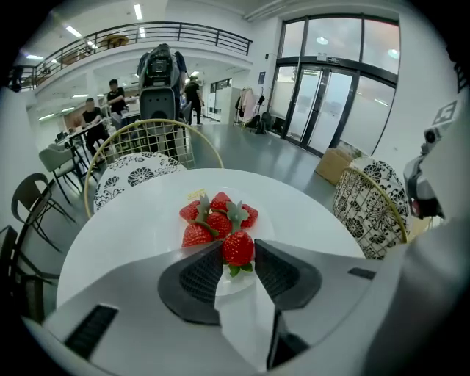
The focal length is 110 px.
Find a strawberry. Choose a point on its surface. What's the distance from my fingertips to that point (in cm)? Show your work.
Where the fingertips would meet: pixel (243, 237), depth: about 11.0 cm
Strawberry: pixel (217, 221), depth: about 12.0 cm
Ahead = object depth - fingertip depth = 12.0 - 11.0 = 1.0 cm
Right of the fingertips: about -2.9 cm
Down from the fingertips: about -1.5 cm
Total distance = sqrt(ahead^2 + right^2 + down^2) = sqrt(1.0^2 + (-2.9)^2 + (-1.5)^2) = 3.4 cm
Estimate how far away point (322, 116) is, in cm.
218.5
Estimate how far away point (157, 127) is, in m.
0.401
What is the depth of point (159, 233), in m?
0.119
